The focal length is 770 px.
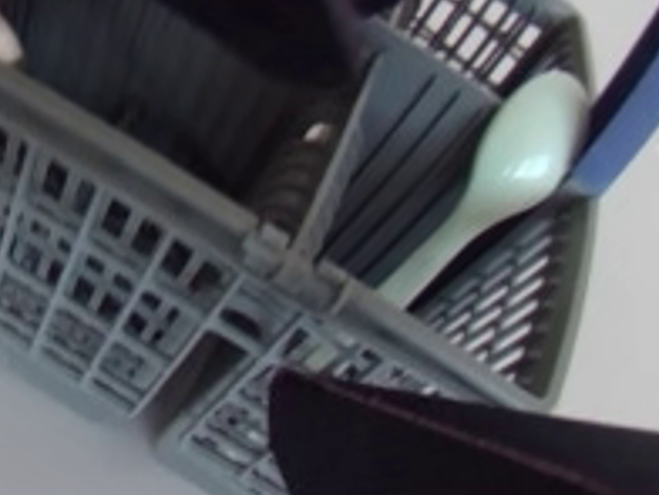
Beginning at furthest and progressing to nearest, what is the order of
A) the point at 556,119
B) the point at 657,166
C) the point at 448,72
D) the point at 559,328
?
the point at 657,166 → the point at 448,72 → the point at 556,119 → the point at 559,328

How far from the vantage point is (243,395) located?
0.185 meters

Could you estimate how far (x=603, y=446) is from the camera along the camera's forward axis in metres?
0.065

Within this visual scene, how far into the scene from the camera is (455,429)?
0.073 meters

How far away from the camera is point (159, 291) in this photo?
6.51 inches

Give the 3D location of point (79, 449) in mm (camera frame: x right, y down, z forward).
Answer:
(-72, 61, 214)

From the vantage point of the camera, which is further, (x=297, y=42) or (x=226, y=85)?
(x=226, y=85)

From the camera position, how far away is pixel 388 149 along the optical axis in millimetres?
245

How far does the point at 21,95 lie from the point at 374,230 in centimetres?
15.0

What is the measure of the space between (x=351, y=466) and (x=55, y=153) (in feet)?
0.289

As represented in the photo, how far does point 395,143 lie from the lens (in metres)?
0.243

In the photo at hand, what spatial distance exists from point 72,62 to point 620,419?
0.898 ft

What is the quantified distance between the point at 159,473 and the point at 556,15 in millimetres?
191

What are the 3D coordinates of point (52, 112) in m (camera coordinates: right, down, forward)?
(-0.052, -0.026, 0.137)

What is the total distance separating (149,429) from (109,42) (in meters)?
0.126

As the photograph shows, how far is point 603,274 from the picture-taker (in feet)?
1.204

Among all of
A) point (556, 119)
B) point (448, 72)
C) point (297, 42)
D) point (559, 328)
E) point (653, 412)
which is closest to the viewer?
point (297, 42)

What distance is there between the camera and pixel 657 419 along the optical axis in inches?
13.17

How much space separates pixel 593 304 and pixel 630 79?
0.604ft

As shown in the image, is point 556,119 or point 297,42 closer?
point 297,42

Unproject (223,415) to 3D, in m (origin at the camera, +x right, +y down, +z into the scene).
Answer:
(-0.026, 0.044, 0.196)

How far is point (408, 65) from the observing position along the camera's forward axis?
0.225 m

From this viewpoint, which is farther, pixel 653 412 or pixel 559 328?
pixel 653 412
